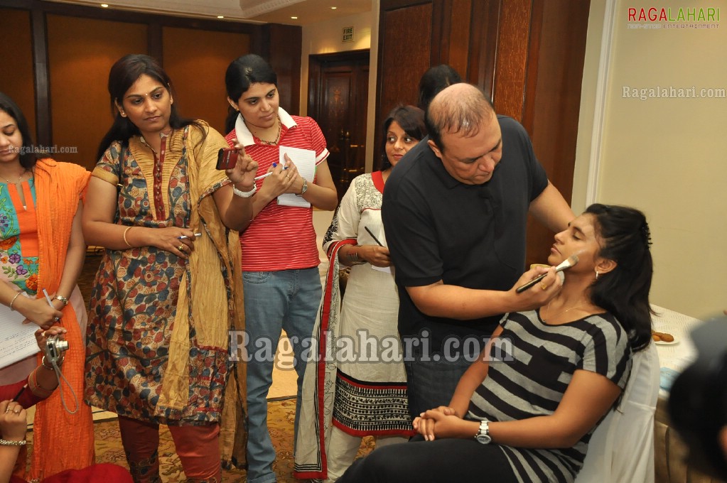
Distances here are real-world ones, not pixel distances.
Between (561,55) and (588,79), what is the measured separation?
216mm

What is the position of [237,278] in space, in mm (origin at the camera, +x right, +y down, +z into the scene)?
(-422, 125, 2037)

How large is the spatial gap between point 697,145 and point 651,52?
1.73ft

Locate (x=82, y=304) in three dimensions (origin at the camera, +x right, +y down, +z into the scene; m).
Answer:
(-0.98, 0.22, 2.13)

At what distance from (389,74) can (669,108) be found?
75.5 inches

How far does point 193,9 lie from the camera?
25.6ft

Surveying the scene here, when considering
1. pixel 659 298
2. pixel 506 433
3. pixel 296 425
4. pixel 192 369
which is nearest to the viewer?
pixel 506 433

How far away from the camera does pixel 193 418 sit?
1935 millimetres

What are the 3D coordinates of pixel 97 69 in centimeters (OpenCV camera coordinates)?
(-350, -227, 803)

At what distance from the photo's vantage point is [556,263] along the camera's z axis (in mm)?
1543

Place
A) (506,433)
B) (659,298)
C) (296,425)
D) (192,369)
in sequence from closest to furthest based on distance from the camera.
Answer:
(506,433) → (192,369) → (296,425) → (659,298)

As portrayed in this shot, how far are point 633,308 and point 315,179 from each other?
49.3 inches

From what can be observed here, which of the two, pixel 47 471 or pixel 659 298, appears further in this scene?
pixel 659 298

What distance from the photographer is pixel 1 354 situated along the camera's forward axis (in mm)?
1916

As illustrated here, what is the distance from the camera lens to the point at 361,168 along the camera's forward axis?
7.81 m

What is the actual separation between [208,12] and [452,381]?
743 cm

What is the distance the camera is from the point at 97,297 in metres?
1.95

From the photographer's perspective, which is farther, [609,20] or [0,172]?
[609,20]

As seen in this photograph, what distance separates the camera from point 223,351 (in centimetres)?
199

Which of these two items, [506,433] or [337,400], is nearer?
[506,433]

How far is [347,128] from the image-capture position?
790 centimetres

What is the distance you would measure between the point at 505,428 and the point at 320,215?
14.8 ft

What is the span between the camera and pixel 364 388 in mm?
2162
